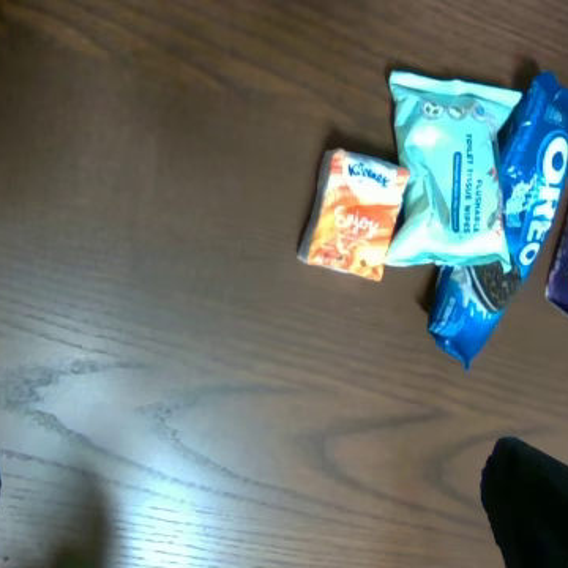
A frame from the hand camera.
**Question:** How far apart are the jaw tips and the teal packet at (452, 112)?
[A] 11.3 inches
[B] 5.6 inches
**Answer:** [A]

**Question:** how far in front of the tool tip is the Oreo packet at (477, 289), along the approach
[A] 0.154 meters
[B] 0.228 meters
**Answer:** [B]

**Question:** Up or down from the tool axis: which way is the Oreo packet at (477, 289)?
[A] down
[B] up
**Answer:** [A]

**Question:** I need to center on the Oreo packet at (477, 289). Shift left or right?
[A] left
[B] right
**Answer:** [B]

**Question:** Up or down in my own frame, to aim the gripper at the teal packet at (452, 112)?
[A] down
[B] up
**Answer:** [B]

